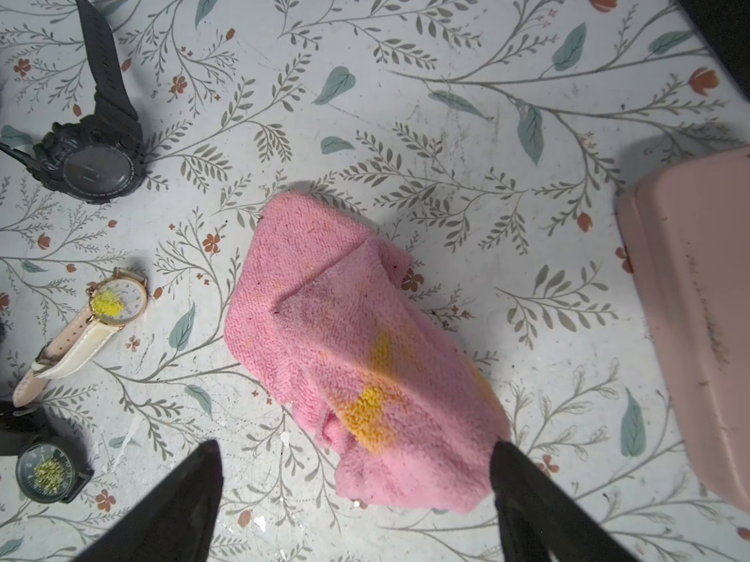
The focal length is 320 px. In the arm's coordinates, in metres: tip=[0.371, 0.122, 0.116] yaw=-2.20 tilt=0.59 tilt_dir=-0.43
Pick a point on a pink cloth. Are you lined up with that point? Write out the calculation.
Pink cloth: at (353, 353)
Going straight down, the gripper lands at: (376, 414)
Offset right in the image ≈ -0.011 m
Offset up in the image ≈ 0.024 m
Image right, in the arm's axes = (cos(yaw), sin(yaw)) = (cos(-2.20), sin(-2.20)) = (-0.589, -0.808)
Image up, in the arm's axes = (-sin(yaw), cos(yaw)) = (0.808, -0.589)
Move = offset right * image right + offset up * image up = -0.011 * (-0.589, -0.808) + 0.024 * (0.808, -0.589) = (0.026, -0.005) m
Goal = tip + move = (0.371, 0.122) + (0.026, -0.005) = (0.397, 0.117) m
Length of the move = sqrt(0.026^2 + (-0.005)^2) = 0.026 m
Lined up (within 0.02 m)? 0.026 >= 0.02, so no
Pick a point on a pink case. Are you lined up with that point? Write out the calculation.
Pink case: at (730, 333)
Going straight down, the gripper lands at: (376, 414)
Offset right in the image ≈ 0.168 m
Offset up in the image ≈ 0.034 m
Image right, in the arm's axes = (cos(yaw), sin(yaw)) = (cos(-2.20), sin(-2.20)) = (-0.589, -0.808)
Image up, in the arm's axes = (-sin(yaw), cos(yaw)) = (0.808, -0.589)
Move = offset right * image right + offset up * image up = 0.168 * (-0.589, -0.808) + 0.034 * (0.808, -0.589) = (-0.071, -0.156) m
Goal = tip + move = (0.371, 0.122) + (-0.071, -0.156) = (0.300, -0.034) m
Length of the move = sqrt((-0.071)^2 + (-0.156)^2) = 0.171 m
Lined up (within 0.02 m)? 0.171 >= 0.02, so no
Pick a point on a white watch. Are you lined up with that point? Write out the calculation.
White watch: at (118, 298)
Going straight down, the gripper lands at: (376, 414)
Offset right in the image ≈ -0.177 m
Offset up in the image ≈ 0.049 m
Image right, in the arm's axes = (cos(yaw), sin(yaw)) = (cos(-2.20), sin(-2.20)) = (-0.589, -0.808)
Image up, in the arm's axes = (-sin(yaw), cos(yaw)) = (0.808, -0.589)
Move = offset right * image right + offset up * image up = -0.177 * (-0.589, -0.808) + 0.049 * (0.808, -0.589) = (0.144, 0.114) m
Goal = tip + move = (0.371, 0.122) + (0.144, 0.114) = (0.515, 0.236) m
Length of the move = sqrt(0.144^2 + 0.114^2) = 0.184 m
Lined up (within 0.02 m)? 0.184 >= 0.02, so no
